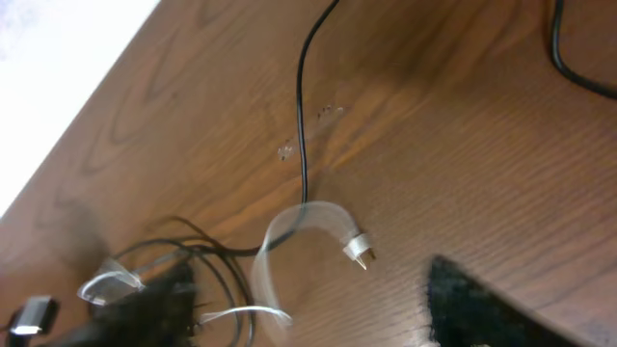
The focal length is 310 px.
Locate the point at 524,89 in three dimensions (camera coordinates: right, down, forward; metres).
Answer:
(0.156, -0.059, 0.220)

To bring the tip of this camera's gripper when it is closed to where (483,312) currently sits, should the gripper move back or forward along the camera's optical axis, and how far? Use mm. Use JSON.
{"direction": "back", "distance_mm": 29}

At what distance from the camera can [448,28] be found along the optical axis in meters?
0.25

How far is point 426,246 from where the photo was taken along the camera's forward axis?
0.814ft

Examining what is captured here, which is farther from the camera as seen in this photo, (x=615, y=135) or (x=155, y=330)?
(x=615, y=135)

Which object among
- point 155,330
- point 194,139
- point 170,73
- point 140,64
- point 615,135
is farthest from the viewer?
point 140,64

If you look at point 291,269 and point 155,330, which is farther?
point 291,269

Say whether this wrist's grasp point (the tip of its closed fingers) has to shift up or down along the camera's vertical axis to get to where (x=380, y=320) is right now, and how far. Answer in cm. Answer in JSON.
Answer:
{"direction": "down", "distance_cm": 9.1}

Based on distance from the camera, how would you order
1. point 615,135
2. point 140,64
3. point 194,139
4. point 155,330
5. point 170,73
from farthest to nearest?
point 140,64
point 170,73
point 194,139
point 615,135
point 155,330

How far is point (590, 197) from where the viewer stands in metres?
0.20

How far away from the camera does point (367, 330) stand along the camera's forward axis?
0.27 meters

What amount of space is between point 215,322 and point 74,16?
43.5 centimetres

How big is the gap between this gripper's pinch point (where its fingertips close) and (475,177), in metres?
0.19

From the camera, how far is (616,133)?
0.20 meters

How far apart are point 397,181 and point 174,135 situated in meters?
0.29

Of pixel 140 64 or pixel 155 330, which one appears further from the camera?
pixel 140 64

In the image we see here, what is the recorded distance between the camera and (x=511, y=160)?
0.728 ft

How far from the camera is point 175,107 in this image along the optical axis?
41.3 centimetres

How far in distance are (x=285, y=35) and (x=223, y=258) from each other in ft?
0.84

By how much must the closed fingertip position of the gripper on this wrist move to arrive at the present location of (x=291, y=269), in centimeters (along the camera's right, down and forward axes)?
(-1.4, 6.2, 21.5)

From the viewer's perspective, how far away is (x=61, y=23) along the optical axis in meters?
0.41

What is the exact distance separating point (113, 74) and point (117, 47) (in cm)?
4.4

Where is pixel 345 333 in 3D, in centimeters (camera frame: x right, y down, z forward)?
(3.6, 14.4, 27.9)

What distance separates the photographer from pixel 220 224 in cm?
36.1

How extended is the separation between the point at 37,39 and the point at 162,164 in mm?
237

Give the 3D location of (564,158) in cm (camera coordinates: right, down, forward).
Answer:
(17.3, -0.9, 20.7)

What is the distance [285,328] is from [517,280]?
8.16 inches
